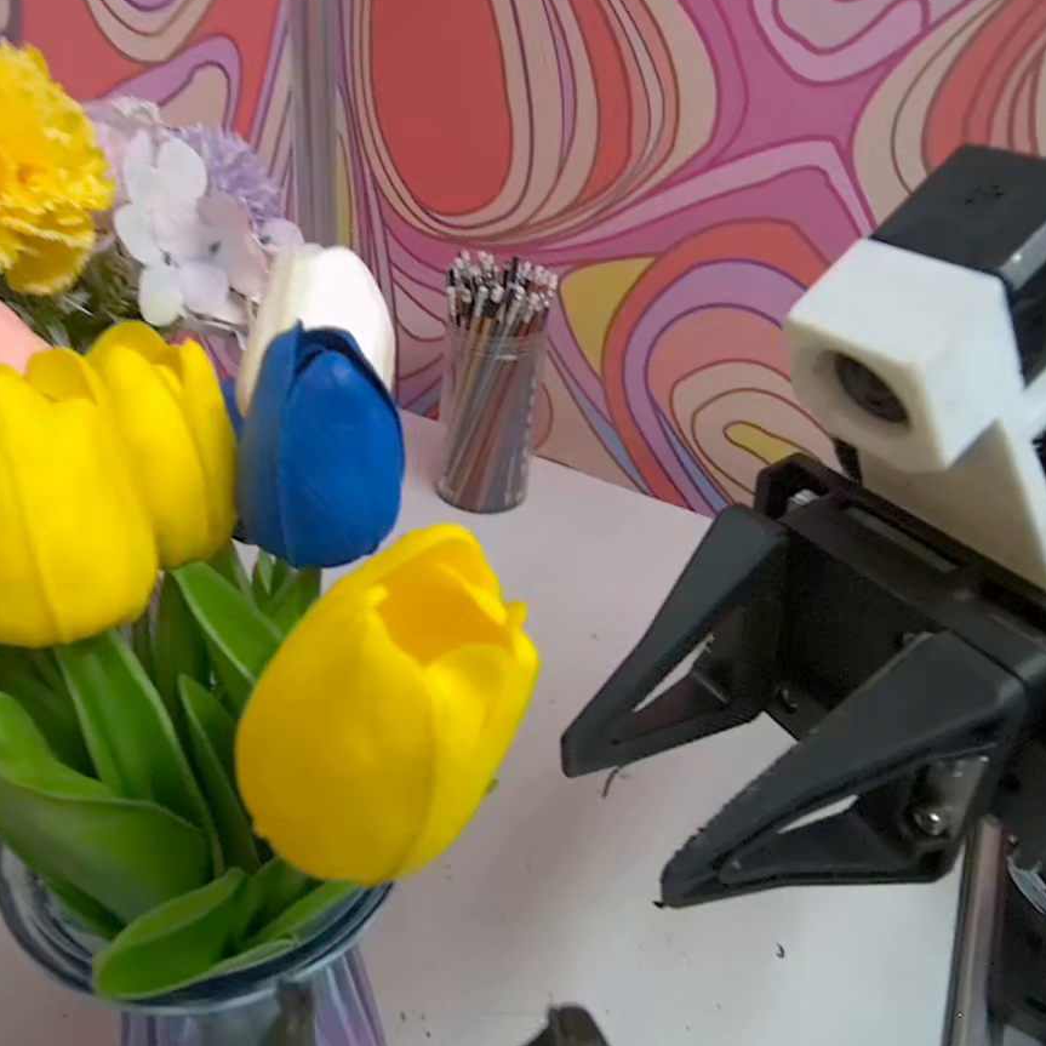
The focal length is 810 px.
<question>Need to know how long the yellow tulip @ 386,710 is before moving on. Measure in inches. Number only.</question>
<answer>1.7</answer>
<question>width check, the yellow tulip @ 386,710 vs 2 inches: is it wider</question>
<answer>no</answer>
<question>From the camera, how far is the yellow tulip @ 386,710? Measure in inches. Number only.</question>
<answer>3.4</answer>
